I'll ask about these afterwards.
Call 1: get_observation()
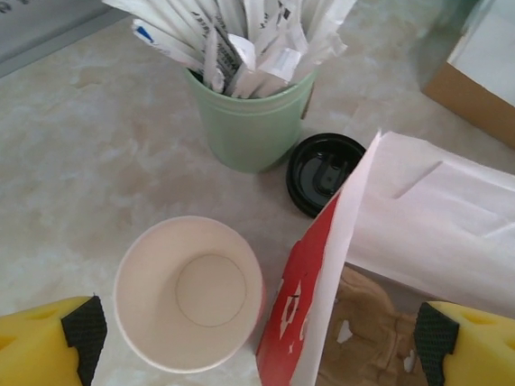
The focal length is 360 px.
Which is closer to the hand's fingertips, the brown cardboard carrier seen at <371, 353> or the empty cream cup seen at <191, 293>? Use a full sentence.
Comparing distances from the fingertips to the brown cardboard carrier seen at <371, 353> and to the empty cream cup seen at <191, 293>, the shorter one belongs to the empty cream cup.
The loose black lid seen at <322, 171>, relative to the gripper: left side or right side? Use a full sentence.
With respect to the fingers, the loose black lid seen at <322, 171> is located on the right.
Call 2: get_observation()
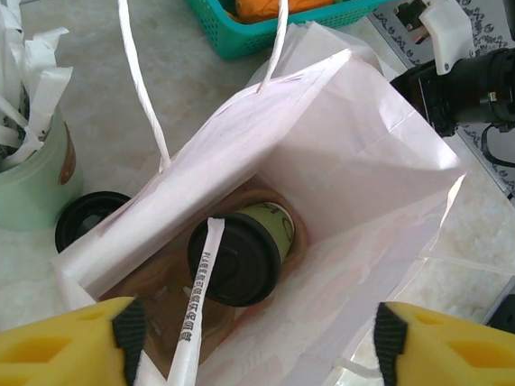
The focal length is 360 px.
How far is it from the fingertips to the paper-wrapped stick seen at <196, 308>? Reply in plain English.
Straight-line range from the fingertips to the paper-wrapped stick seen at <196, 308>: 0.107 meters.
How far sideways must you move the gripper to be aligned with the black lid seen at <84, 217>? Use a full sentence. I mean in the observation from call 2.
The lateral offset of the black lid seen at <84, 217> from the gripper fingertips is 0.183 meters left.
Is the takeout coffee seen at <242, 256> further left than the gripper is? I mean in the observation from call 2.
yes
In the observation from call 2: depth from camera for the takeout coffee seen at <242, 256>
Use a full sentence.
The takeout coffee seen at <242, 256> appears at a camera distance of 0.305 meters.
